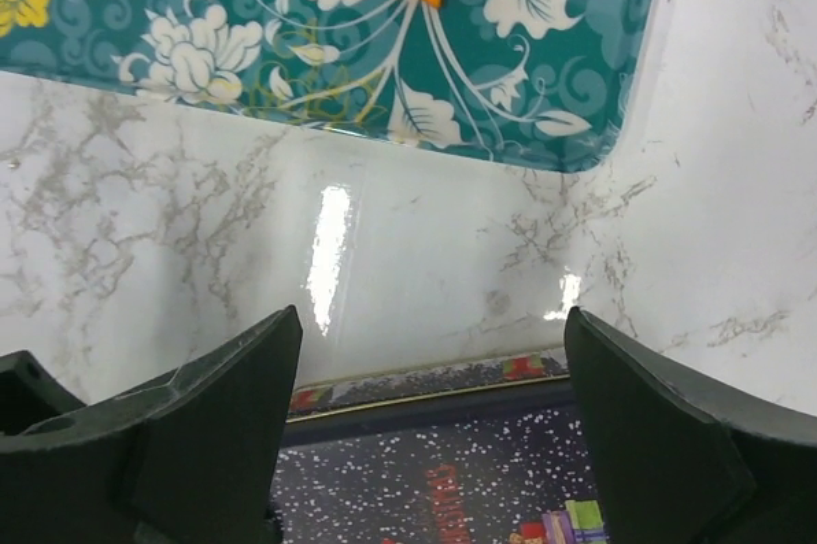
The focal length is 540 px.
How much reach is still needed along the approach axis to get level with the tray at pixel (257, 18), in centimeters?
18.6 cm

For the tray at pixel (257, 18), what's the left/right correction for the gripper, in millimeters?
left: 88 mm

